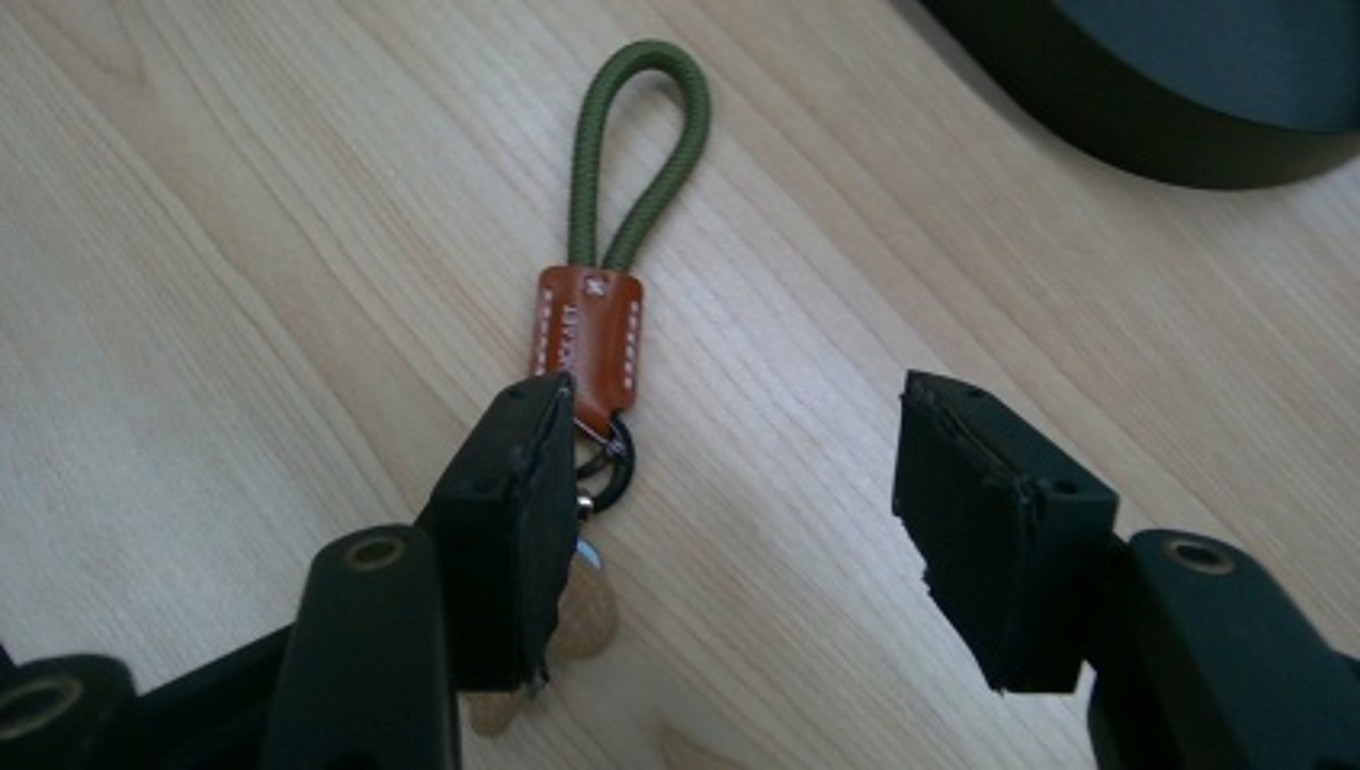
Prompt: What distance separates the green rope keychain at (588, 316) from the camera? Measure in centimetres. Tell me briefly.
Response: It's about 16.2 cm away.

